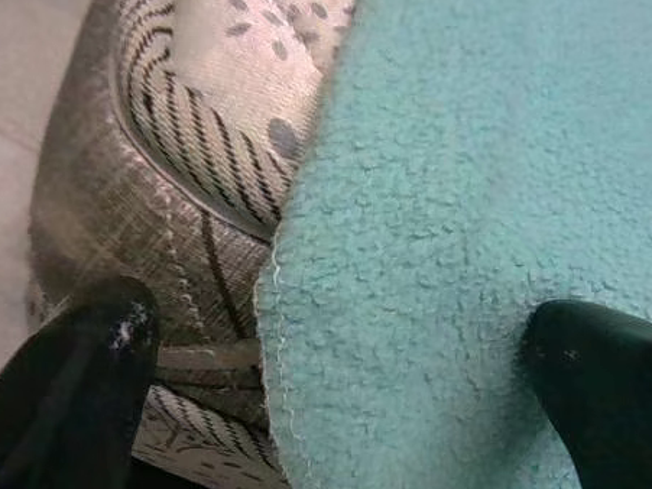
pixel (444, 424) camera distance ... 10 centimeters.
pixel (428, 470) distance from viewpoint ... 10 centimeters.
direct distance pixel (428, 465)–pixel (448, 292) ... 3 centimeters.
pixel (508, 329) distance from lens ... 10 centimeters.
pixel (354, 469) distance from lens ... 9 centimeters.
